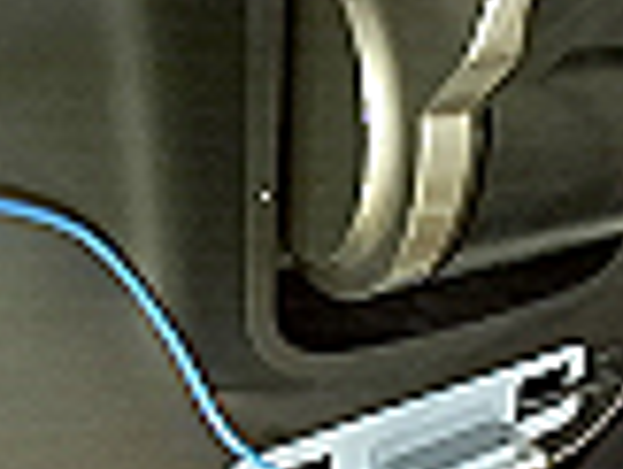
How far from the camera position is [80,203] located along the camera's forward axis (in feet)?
0.777

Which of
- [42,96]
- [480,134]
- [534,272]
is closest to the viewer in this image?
[480,134]

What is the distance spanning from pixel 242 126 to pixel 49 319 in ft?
0.306

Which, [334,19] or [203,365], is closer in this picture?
[334,19]

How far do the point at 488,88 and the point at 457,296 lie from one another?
0.526ft

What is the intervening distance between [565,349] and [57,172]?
0.285 meters

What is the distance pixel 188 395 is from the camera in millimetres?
278

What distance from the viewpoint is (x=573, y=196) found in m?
0.212

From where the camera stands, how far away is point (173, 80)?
0.750ft

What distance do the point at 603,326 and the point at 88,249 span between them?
0.296m

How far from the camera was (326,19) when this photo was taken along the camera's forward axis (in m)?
0.194

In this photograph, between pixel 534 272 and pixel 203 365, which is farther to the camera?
pixel 534 272

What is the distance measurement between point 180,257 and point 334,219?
7.0 centimetres

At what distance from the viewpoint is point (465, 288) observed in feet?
1.064

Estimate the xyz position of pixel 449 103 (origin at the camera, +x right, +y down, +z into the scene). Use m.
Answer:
(0.036, -0.034, 0.175)

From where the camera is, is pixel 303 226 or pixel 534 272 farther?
pixel 534 272

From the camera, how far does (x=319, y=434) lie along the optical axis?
12.43 inches

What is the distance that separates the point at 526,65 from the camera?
169 millimetres

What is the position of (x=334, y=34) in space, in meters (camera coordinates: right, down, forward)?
(0.007, -0.055, 0.191)

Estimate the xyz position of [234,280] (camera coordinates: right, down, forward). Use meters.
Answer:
(-0.027, 0.017, 0.250)

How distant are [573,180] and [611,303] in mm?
215

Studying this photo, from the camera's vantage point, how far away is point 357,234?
7.91 inches

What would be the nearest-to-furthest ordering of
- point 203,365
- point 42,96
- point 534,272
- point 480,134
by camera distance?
point 480,134 < point 42,96 < point 203,365 < point 534,272
